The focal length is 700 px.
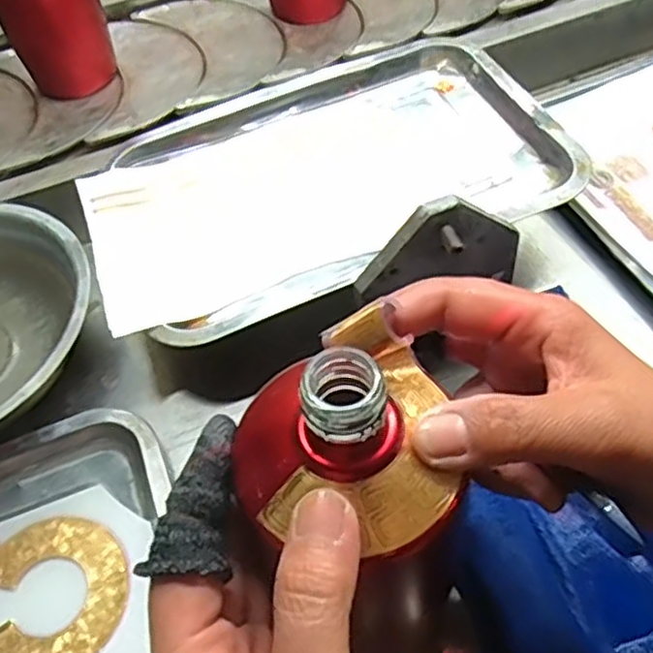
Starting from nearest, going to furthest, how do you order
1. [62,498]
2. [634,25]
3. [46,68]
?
[62,498] → [46,68] → [634,25]

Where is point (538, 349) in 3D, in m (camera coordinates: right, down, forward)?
(0.074, 0.008, 0.243)

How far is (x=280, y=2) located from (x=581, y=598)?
1.842 ft

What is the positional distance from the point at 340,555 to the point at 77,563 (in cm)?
24.2

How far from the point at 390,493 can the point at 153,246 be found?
300mm

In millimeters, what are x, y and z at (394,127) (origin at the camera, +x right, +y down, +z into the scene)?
(52, -151, 527)

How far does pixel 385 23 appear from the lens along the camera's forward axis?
2.105 feet

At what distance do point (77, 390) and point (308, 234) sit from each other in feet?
0.607

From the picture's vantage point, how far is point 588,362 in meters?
0.234

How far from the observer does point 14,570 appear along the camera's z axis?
385 millimetres

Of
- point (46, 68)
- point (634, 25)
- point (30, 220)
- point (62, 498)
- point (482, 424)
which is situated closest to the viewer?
point (482, 424)

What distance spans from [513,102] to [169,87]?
11.53 inches

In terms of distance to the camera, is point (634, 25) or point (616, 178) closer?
point (616, 178)

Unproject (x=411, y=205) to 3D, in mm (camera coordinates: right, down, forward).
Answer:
(58, -82, 475)

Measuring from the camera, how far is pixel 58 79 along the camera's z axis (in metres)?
0.594

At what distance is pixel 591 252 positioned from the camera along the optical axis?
48.5 cm

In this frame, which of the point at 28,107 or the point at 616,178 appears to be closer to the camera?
the point at 616,178

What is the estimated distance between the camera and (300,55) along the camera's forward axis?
61.4 cm

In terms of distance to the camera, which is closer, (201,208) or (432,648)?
(432,648)

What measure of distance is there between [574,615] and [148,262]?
0.317 meters

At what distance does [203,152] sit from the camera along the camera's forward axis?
52.5 centimetres

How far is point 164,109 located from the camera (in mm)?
580

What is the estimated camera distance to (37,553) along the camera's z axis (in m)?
0.389
